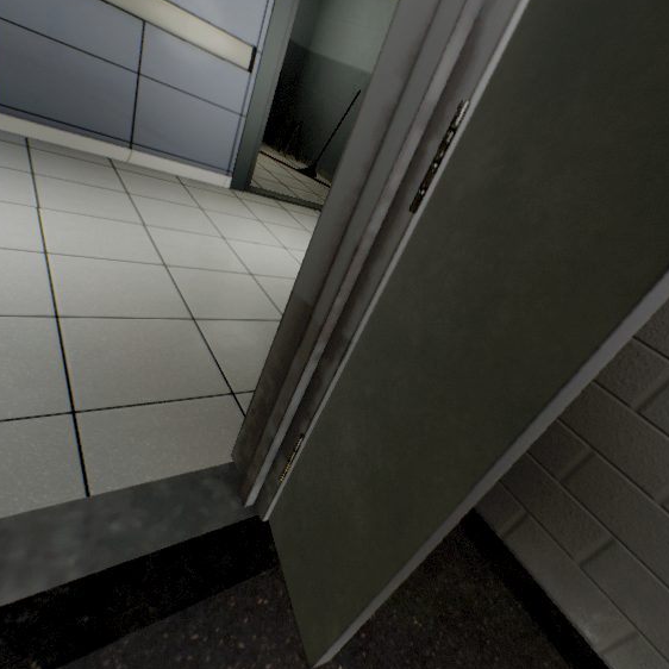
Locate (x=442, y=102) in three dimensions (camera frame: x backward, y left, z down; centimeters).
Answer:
(-61, -17, -36)

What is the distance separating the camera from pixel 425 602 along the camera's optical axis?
3.47ft

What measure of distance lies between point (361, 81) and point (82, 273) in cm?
566

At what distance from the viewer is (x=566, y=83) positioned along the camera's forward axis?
0.47 m

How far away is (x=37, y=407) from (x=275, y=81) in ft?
11.1

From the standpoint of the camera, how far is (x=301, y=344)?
0.87 m

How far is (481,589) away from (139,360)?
1.42 m

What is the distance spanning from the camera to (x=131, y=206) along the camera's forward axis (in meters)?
2.57

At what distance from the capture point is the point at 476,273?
550 mm

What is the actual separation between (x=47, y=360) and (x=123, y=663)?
95 cm

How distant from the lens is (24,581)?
80 centimetres

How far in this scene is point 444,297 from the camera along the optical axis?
0.60 m

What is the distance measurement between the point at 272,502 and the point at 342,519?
1.11 feet

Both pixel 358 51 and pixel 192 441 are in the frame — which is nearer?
pixel 192 441

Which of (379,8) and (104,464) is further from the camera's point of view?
(379,8)

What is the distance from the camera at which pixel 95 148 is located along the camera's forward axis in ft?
10.2

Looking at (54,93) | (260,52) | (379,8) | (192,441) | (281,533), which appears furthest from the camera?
(379,8)

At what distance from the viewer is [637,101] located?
0.40 metres

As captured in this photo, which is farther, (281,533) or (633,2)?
(281,533)

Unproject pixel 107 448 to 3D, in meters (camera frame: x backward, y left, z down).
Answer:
(-1.11, 0.65, 0.33)

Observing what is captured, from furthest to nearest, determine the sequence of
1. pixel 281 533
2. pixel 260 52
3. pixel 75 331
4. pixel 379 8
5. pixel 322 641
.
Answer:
1. pixel 379 8
2. pixel 260 52
3. pixel 75 331
4. pixel 281 533
5. pixel 322 641

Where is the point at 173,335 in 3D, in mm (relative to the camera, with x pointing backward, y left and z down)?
(-1643, 677, 8)

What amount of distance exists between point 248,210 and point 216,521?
2.96 meters
